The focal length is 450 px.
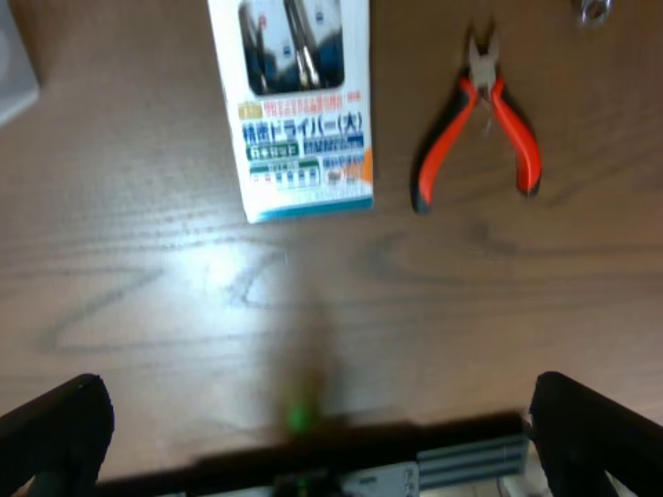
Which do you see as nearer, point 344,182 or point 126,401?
point 344,182

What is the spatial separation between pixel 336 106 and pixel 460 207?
0.12m

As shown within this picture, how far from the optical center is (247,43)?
21.5cm

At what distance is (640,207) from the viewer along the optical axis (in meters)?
0.32

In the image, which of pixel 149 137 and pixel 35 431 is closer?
pixel 35 431

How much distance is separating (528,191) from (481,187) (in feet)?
0.09

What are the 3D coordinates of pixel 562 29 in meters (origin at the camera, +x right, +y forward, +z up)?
(0.129, 0.253, 0.122)

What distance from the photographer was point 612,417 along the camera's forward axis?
7.3 centimetres

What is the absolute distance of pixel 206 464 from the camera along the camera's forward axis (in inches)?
15.36

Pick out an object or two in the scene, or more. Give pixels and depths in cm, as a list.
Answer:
- box [287, 112]: 23.2 cm

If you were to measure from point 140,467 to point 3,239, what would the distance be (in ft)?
0.75

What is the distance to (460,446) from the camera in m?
0.39

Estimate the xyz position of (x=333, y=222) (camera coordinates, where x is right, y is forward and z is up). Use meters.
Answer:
(0.001, 0.292, 0.017)

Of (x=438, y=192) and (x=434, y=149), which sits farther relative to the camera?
(x=438, y=192)

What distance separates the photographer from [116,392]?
337 millimetres

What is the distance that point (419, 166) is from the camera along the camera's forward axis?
28.1 cm

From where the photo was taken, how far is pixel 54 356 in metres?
0.31

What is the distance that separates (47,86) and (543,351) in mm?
395
